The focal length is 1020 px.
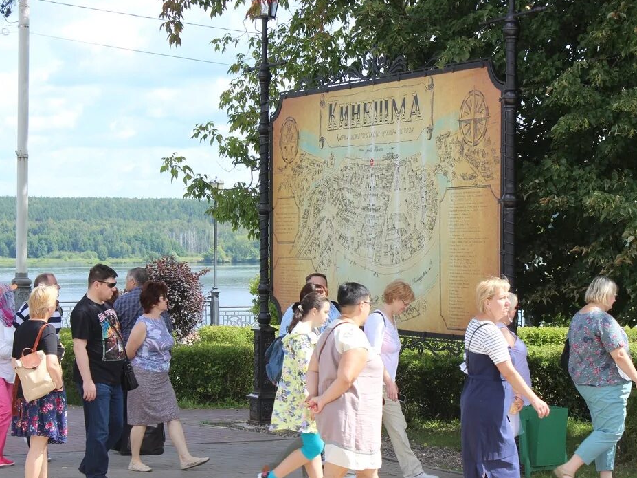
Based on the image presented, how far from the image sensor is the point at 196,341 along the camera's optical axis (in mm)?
18300

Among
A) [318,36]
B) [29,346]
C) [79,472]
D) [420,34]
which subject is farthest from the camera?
[318,36]

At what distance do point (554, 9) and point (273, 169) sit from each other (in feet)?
13.7

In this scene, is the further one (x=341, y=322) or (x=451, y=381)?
(x=451, y=381)

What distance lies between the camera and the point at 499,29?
9.71 metres

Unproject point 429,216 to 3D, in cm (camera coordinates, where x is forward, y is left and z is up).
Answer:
(1005, -110, 22)

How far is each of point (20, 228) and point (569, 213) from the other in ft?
35.8

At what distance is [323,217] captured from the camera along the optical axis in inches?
451

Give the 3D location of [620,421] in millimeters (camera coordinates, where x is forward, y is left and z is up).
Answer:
(7755, -2328, -1403)

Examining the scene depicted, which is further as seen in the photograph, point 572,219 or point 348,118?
point 348,118

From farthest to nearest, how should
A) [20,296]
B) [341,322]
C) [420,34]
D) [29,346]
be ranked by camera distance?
[20,296]
[420,34]
[29,346]
[341,322]

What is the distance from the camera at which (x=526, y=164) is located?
9.40m

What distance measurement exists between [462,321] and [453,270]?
1.62 feet

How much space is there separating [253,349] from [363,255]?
3608mm

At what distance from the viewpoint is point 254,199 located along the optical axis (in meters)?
15.4

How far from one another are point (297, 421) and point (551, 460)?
2.66m

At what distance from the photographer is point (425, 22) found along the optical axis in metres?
10.5

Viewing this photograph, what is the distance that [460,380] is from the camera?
12.1 meters

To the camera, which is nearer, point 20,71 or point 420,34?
point 420,34

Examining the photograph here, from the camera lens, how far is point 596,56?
9014 millimetres

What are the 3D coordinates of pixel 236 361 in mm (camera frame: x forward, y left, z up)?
(14672, 1182, -1756)

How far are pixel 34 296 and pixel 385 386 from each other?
275cm

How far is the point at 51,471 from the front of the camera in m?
9.05
